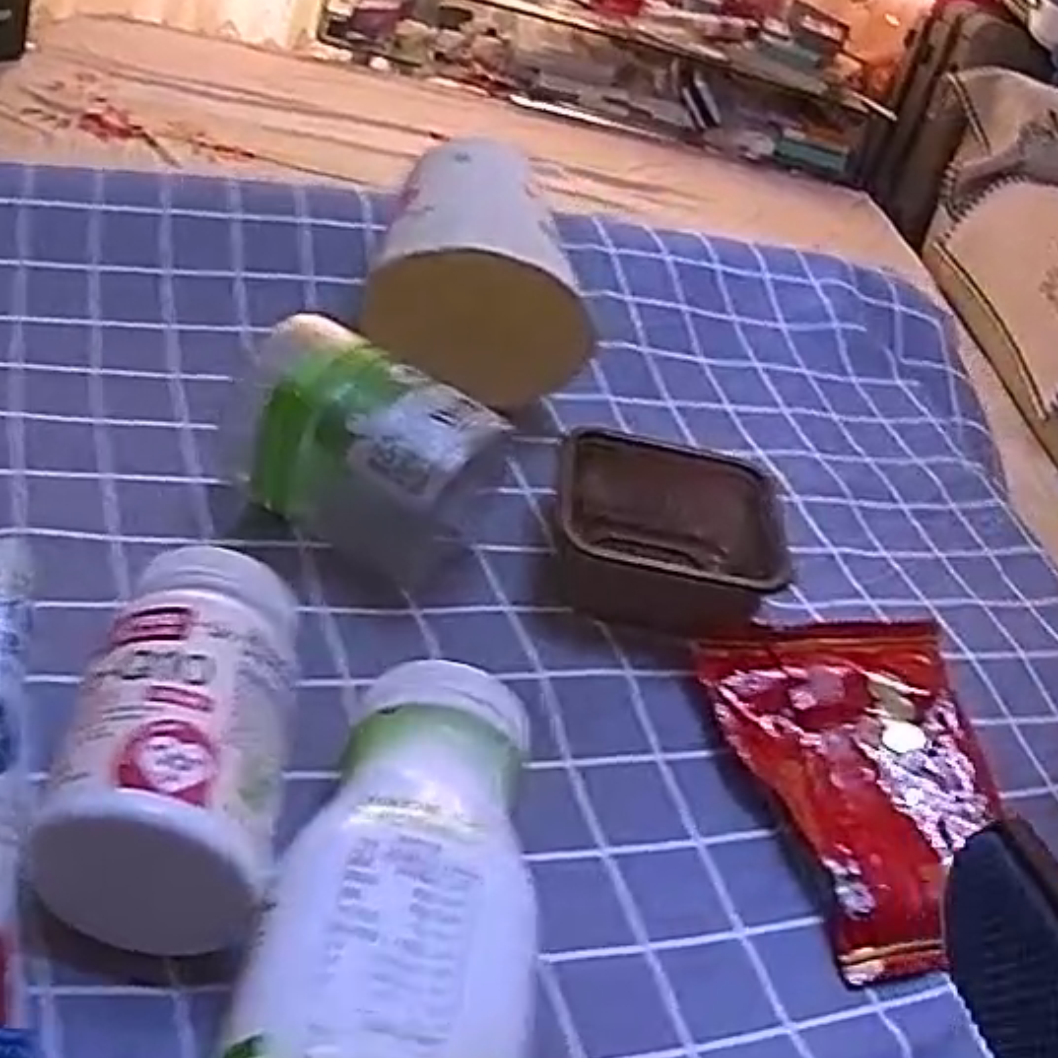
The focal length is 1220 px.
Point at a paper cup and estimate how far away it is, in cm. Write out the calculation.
Location: (481, 278)
Opposite edges: (389, 218), (596, 327)
Size in the image = √((596 - 389)² + (327 - 218)²) = 234 px
True size ≈ 7.8 cm
Depth = focal length · true size / size in the image = 1220 · 7.8 / 234 = 40.7 cm
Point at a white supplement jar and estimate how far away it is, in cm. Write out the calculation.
Location: (176, 741)
Opposite edges: (69, 723), (282, 779)
Size in the image = √((282 - 69)² + (779 - 723)²) = 220 px
True size ≈ 4.3 cm
Depth = focal length · true size / size in the image = 1220 · 4.3 / 220 = 23.8 cm
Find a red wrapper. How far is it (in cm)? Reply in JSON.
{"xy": [856, 761], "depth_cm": 30.5}
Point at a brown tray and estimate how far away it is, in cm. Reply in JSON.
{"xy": [668, 525], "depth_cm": 35.6}
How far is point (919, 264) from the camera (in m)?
2.248
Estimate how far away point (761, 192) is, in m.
2.368
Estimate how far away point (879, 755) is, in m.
0.307
